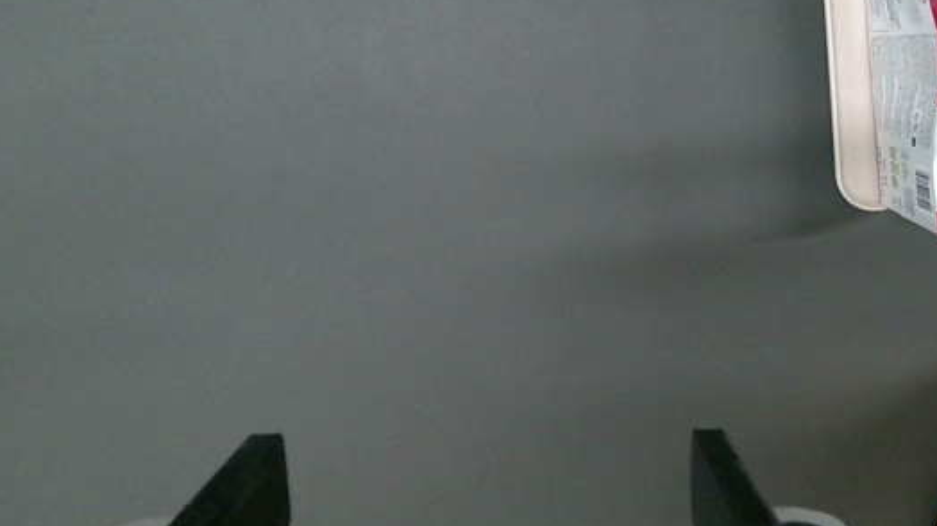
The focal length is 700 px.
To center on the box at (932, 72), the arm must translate right.
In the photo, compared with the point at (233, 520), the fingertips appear higher.
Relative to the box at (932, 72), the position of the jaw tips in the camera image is lower.
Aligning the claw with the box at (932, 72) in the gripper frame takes 28.6 centimeters right and 9.6 centimeters up.
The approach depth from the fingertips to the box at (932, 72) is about 32.7 centimeters.
